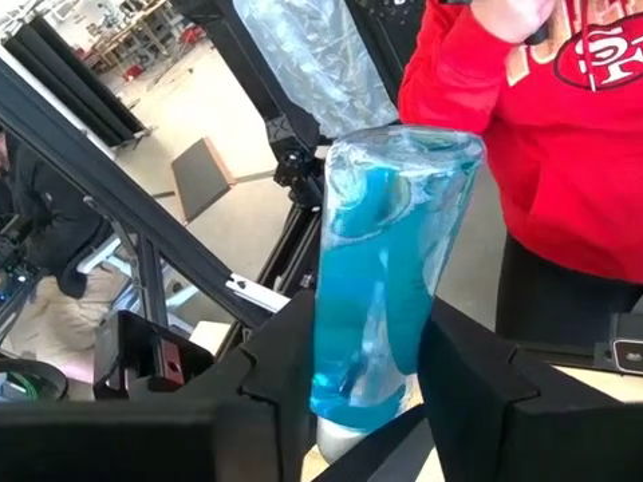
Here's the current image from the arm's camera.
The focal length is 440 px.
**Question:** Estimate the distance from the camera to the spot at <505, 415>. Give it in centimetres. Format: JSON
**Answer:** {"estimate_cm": 6.0}

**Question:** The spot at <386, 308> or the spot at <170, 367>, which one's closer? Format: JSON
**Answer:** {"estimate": "spot at <386, 308>"}

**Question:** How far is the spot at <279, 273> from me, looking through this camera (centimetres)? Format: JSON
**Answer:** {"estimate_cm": 69.1}

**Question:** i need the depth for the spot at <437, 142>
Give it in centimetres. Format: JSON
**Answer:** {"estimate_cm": 8.8}

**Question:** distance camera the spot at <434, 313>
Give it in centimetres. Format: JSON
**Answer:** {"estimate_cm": 9.2}

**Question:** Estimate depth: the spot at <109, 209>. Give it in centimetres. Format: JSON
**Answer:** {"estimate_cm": 41.0}

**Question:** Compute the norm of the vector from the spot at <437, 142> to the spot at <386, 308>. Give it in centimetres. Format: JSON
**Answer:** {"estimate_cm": 3.6}

